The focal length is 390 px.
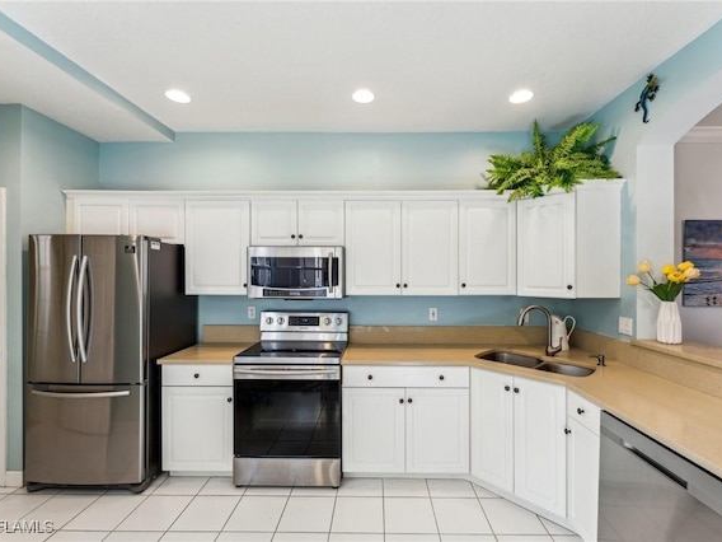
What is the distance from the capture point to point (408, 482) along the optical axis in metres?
2.80

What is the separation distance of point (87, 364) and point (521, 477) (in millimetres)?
2960

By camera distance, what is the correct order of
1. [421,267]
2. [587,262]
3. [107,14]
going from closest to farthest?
[107,14] → [587,262] → [421,267]

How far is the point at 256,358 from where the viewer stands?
9.07ft

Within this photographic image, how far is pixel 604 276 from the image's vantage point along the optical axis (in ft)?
8.64

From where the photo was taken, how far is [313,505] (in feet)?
8.35

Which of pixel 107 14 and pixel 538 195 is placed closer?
pixel 107 14

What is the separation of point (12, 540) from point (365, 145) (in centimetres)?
350

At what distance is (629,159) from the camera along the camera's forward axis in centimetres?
255

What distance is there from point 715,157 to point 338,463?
162 inches

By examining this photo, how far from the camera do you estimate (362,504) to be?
254 centimetres

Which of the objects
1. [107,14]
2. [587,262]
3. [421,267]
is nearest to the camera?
[107,14]

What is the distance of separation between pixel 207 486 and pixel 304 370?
108 cm

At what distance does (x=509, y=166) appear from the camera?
2.92m

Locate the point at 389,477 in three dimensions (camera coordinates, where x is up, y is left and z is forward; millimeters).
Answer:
(-1520, -214, 2858)

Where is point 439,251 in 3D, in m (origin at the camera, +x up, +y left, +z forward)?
(0.16, -0.63, 3.11)

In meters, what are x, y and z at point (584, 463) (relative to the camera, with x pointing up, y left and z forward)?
(-1.02, -1.19, 2.03)

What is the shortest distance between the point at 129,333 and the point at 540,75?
10.5 feet

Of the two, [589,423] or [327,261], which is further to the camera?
[327,261]

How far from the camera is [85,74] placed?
249 cm

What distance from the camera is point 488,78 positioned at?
244cm

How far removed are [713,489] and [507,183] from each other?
2.13 meters

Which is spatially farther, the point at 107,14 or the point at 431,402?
the point at 431,402
